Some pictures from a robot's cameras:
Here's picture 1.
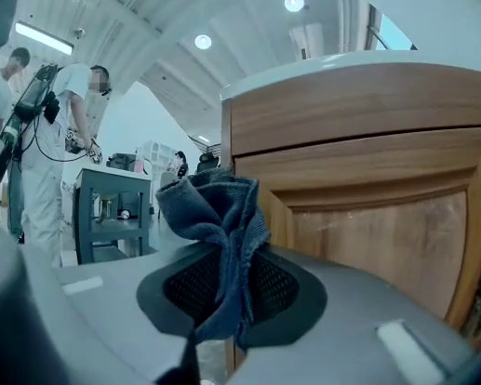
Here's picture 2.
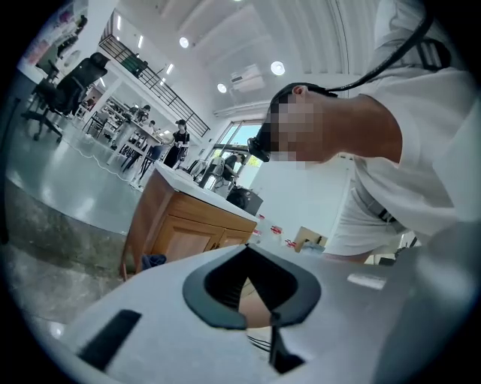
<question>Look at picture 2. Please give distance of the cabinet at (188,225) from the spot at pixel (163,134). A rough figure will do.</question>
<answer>7.1 m</answer>
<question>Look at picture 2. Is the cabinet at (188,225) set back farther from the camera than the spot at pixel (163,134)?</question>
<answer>No</answer>
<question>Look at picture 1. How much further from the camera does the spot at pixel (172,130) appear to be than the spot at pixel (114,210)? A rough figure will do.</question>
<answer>3.1 m</answer>
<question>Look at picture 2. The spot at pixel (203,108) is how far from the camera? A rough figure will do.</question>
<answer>5.6 m</answer>
